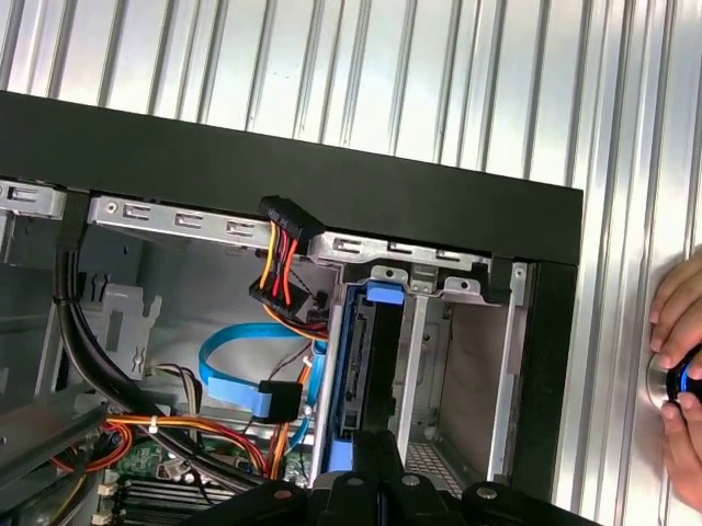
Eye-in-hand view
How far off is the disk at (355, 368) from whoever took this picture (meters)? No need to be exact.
Approximately 0.20m.
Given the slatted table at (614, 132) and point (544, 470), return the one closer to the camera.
Looks like point (544, 470).
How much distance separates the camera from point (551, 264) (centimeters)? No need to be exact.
The depth is 19cm.
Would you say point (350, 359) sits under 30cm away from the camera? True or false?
True.
